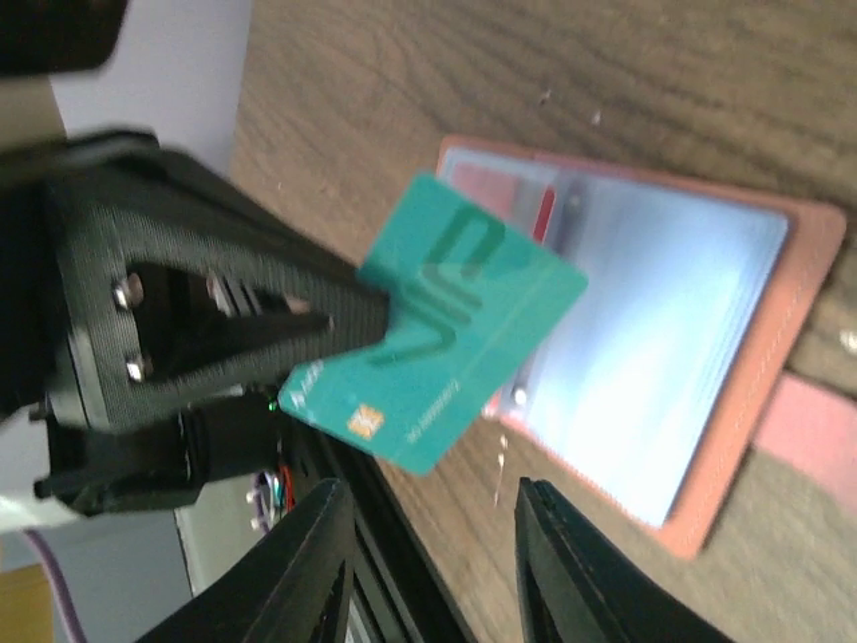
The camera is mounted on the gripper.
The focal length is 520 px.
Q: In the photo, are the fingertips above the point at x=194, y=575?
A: yes
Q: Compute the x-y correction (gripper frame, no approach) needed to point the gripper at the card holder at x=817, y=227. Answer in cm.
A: right: 9.3 centimetres; up: 3.9 centimetres
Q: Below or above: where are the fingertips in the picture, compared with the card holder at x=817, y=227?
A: below
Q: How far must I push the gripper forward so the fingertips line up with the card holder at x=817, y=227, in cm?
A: 5.3 centimetres
